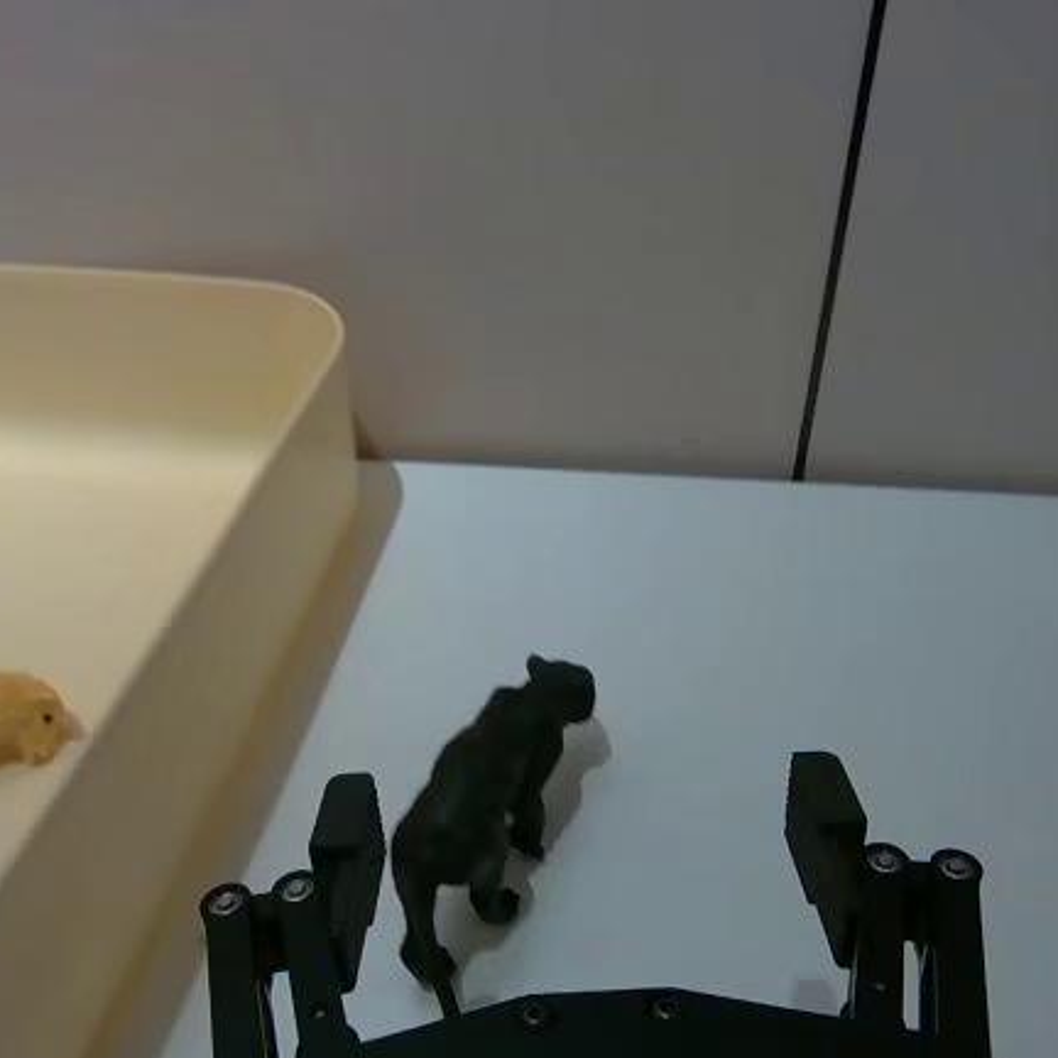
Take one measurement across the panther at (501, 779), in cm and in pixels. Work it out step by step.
Actual span ≈ 8.9 cm
Opposite edges: (407, 968), (561, 661)
Span in pixels = √((561 − 407)² + (968 − 661)²) = 343 px
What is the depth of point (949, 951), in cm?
13.9
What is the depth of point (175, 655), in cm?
23.6
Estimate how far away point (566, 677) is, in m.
0.267
